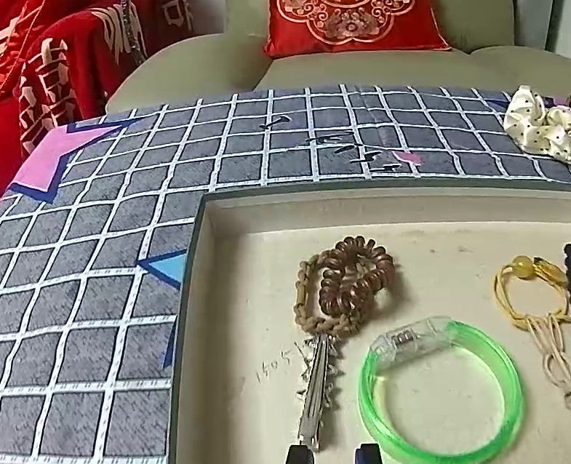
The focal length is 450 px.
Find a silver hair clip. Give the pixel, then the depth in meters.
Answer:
(318, 391), 0.191 meters

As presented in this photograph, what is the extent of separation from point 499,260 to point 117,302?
238 mm

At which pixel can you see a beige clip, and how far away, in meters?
(558, 362), 0.194 meters

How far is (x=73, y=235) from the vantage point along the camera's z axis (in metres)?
0.321

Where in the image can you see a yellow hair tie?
(529,289)

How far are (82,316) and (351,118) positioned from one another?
29.4cm

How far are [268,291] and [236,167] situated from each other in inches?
5.73

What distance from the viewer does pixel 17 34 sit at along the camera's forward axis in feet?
2.769

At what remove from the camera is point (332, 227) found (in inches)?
11.43

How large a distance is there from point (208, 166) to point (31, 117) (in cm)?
67.5

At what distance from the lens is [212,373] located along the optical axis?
0.209m

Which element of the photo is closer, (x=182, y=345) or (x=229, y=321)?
(x=182, y=345)

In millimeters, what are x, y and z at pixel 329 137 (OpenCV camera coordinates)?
(36, -84, 389)

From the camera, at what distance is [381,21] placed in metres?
0.926

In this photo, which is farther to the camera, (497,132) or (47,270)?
(497,132)

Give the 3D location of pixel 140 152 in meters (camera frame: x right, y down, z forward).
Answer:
(-0.136, -0.080, 0.407)

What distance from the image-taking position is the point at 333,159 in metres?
0.363

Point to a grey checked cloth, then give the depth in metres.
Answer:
(41, 391), 0.214 metres

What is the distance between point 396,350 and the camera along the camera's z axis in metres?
0.199

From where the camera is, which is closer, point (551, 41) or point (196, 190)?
point (196, 190)

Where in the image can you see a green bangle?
[441,398]

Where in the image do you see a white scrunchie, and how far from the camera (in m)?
(550,129), 0.356 m

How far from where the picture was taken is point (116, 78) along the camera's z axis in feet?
2.778
